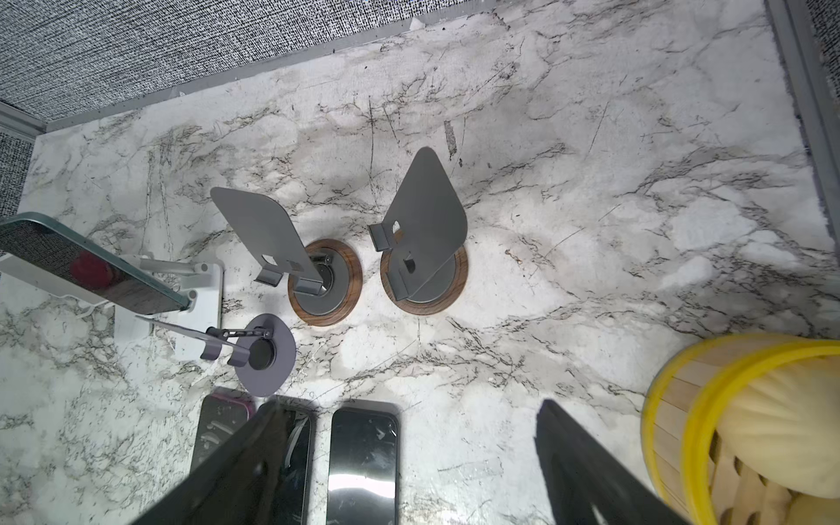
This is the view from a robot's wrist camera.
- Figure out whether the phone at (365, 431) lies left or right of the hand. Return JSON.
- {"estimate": "left"}
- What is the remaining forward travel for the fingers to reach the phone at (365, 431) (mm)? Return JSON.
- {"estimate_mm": 125}
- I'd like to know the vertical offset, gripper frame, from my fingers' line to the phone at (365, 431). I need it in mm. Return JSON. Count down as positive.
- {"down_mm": 188}
